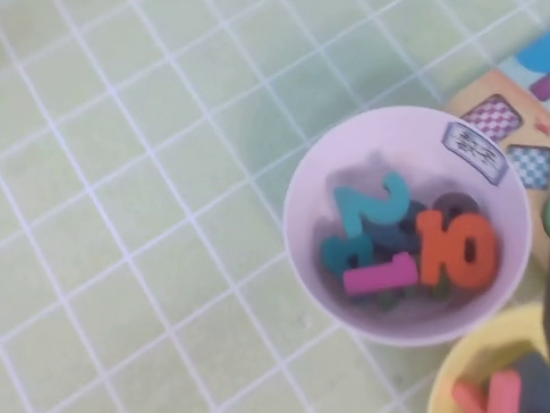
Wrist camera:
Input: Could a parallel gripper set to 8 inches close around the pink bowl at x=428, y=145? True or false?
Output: true
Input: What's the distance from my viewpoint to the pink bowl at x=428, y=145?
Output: ~37.5 centimetres
